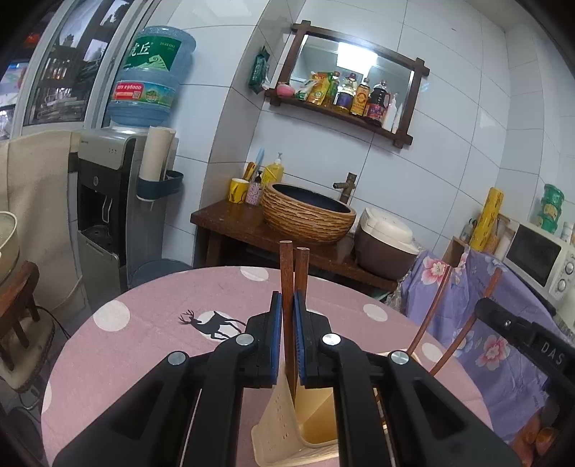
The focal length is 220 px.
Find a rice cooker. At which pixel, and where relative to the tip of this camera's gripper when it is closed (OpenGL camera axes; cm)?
(386, 237), offset (31.3, 4.6, -52.0)

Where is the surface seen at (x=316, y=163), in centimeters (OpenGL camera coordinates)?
(14.5, 39.2, -106.4)

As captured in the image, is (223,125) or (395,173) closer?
(223,125)

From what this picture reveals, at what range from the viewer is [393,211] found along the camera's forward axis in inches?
42.72

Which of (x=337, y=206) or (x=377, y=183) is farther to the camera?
(x=377, y=183)

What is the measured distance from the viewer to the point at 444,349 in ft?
1.350

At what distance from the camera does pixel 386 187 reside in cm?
105.0

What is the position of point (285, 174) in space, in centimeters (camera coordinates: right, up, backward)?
(-1.5, 34.7, -110.4)

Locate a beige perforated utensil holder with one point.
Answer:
(284, 413)

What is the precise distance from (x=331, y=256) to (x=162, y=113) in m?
0.799

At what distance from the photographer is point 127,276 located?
0.677m

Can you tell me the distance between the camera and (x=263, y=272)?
1.756 feet

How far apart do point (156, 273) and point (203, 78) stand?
781 millimetres

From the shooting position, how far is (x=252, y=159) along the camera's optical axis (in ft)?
3.601

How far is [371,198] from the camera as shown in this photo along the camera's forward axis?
42.59 inches

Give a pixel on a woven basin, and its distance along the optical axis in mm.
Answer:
[306,216], 722 mm

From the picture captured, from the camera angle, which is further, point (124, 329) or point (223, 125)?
point (223, 125)

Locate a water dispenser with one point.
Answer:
(108, 201)

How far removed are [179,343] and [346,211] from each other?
31.41 inches

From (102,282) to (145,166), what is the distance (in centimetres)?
52.9

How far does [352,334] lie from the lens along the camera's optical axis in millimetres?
410

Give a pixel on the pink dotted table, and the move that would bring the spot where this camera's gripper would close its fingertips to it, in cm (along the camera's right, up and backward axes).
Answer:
(144, 345), offset (-20.9, -11.6, -11.4)

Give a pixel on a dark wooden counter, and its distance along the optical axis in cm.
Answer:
[230,223], 76.6 cm
